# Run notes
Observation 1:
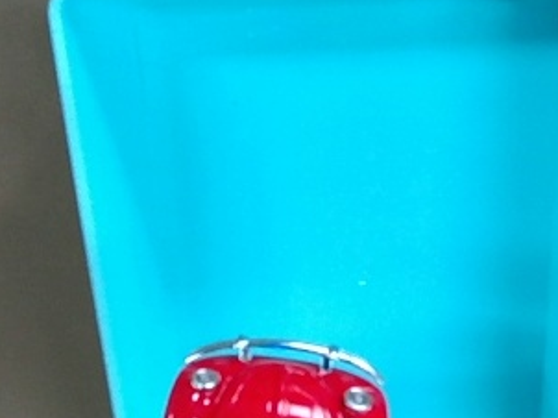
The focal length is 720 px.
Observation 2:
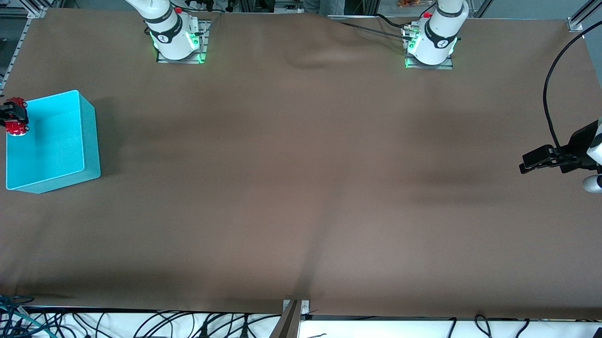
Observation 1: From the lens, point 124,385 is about 31.6 cm away.
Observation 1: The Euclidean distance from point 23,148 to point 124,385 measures 14.8 cm.
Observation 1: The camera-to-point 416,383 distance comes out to 42.2 cm.
